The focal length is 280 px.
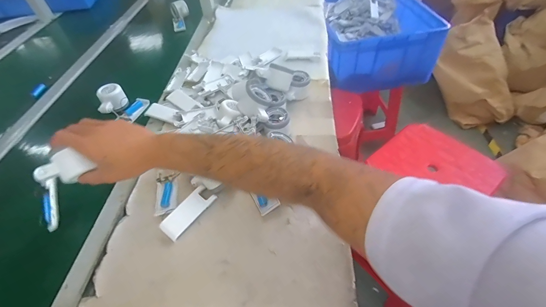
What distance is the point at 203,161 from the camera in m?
0.38

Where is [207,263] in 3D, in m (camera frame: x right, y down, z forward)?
(-0.105, 0.176, 0.440)

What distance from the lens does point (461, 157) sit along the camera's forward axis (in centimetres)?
79.4

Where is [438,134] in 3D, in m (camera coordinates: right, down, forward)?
(0.511, -0.059, 0.852)

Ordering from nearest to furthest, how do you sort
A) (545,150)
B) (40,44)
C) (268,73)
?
(268,73)
(545,150)
(40,44)

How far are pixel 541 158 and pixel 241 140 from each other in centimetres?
105.1

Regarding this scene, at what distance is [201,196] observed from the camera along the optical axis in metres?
0.50

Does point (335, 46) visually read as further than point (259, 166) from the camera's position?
Yes

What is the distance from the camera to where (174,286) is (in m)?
0.42

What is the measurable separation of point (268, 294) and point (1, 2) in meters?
1.59

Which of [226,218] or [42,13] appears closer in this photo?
[226,218]

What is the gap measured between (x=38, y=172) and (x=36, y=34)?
1.07 meters

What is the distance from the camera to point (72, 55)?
123.2 cm

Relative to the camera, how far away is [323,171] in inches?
11.33

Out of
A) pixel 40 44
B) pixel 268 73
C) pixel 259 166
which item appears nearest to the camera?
pixel 259 166

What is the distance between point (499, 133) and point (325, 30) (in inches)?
52.58

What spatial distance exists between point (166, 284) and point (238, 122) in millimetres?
303

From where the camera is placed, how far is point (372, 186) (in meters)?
0.26

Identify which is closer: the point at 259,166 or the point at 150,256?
the point at 259,166

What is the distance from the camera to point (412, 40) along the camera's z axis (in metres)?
0.97

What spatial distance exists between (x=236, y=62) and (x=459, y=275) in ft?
2.35

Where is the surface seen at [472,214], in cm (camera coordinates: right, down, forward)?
(14.3, 4.4, 19.8)

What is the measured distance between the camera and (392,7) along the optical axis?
1.23 metres
